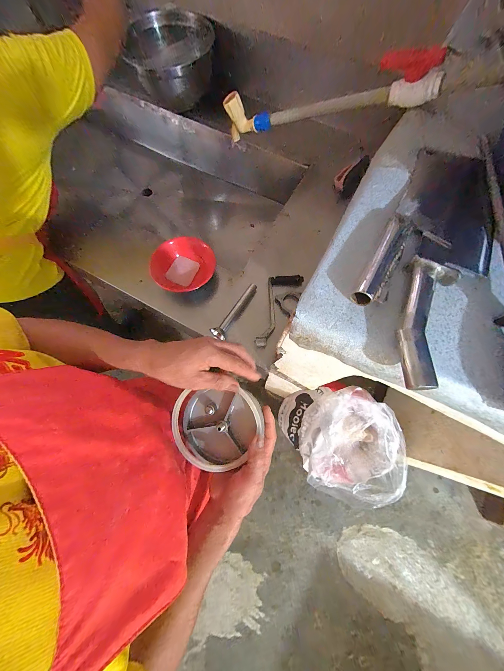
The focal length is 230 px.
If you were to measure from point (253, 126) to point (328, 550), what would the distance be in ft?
5.585

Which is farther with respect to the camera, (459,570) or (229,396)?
(459,570)

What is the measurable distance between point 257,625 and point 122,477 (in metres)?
1.459

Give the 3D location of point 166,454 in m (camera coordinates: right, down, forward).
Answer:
(-0.108, 0.150, 0.294)

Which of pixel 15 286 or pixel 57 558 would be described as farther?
pixel 15 286

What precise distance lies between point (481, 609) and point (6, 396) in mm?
1985

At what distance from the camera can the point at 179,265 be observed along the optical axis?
66.1 centimetres

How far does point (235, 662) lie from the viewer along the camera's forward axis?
40.90 inches

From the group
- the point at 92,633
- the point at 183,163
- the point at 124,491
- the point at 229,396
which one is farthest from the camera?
the point at 183,163

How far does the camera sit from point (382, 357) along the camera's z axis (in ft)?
0.843

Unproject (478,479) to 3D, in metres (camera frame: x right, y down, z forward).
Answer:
(0.593, 0.378, 0.610)

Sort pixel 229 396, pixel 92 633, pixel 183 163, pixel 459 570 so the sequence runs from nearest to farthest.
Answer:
pixel 92 633 < pixel 229 396 < pixel 183 163 < pixel 459 570

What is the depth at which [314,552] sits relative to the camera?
115.2 cm

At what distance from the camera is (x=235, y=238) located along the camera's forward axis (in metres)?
0.983

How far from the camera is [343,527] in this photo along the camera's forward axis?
1173 mm

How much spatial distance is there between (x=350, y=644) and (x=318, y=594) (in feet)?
0.648

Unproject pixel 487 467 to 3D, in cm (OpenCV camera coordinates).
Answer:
(60.0, 33.6, 59.3)

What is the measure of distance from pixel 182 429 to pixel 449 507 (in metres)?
1.556

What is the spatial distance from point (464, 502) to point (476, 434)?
3.198ft

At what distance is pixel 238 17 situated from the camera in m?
0.512

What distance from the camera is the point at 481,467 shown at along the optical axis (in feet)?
1.987

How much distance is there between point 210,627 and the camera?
1057mm

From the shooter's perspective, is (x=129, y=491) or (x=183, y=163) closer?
(x=129, y=491)
